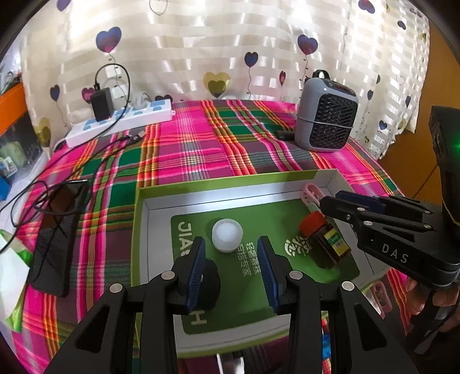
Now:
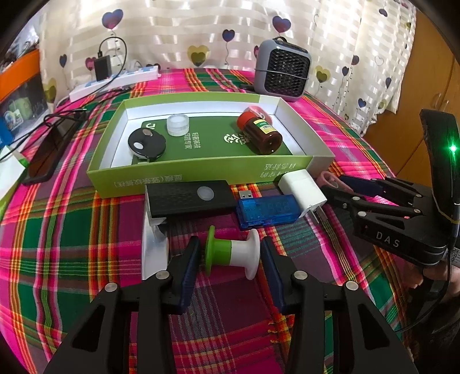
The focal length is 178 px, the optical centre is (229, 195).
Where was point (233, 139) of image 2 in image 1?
[294, 247]
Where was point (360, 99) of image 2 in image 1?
[381, 121]
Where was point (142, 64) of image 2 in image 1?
[150, 97]
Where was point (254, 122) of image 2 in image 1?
[325, 236]
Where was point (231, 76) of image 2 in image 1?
[259, 113]
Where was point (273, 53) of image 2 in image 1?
[322, 99]
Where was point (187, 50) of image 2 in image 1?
[204, 77]
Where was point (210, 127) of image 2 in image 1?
[265, 230]
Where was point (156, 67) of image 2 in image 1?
[168, 101]
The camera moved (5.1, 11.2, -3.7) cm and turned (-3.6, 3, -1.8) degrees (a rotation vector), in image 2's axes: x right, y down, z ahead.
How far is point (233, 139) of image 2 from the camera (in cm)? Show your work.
In image 1: (294, 247)
Lens distortion: too large to triangulate
Depth by eye ≈ 20.8 cm
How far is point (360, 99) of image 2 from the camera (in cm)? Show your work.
In image 1: (381, 121)
Lens distortion: too large to triangulate
Depth by eye ≈ 60.0 cm
